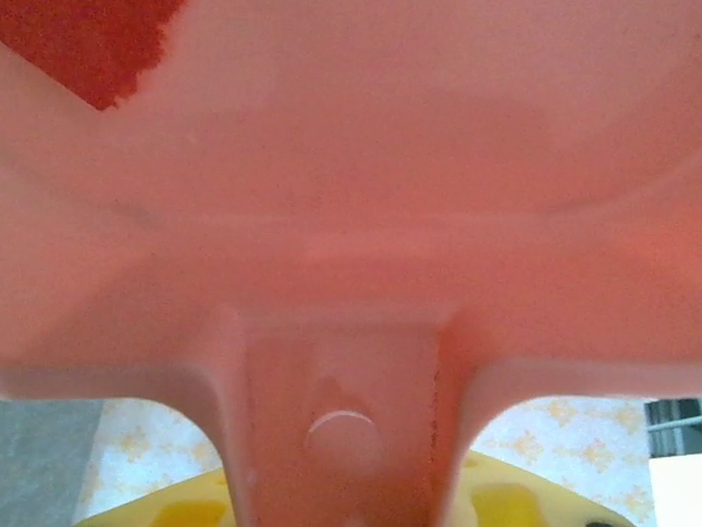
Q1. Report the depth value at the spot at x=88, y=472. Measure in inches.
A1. approx. 33.1 in

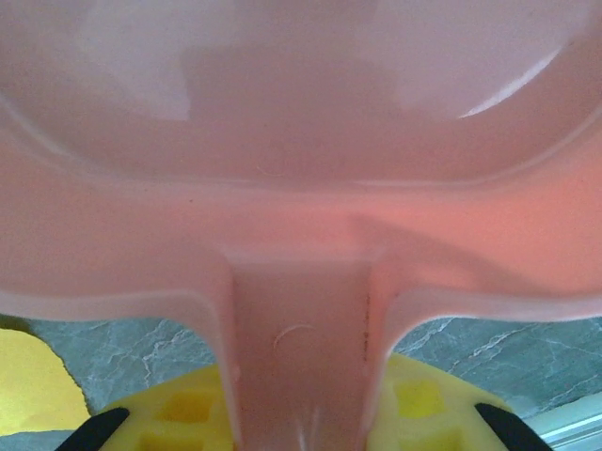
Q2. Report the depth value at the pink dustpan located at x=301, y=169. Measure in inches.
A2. approx. 3.2 in

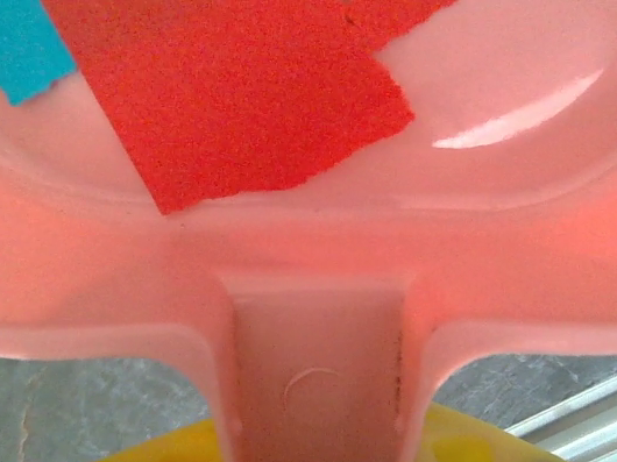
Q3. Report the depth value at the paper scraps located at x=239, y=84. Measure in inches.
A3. approx. 2.8 in

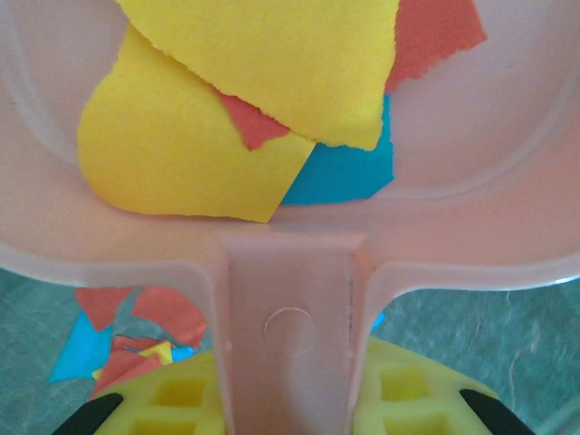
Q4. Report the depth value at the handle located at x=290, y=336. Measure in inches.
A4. approx. 2.5 in

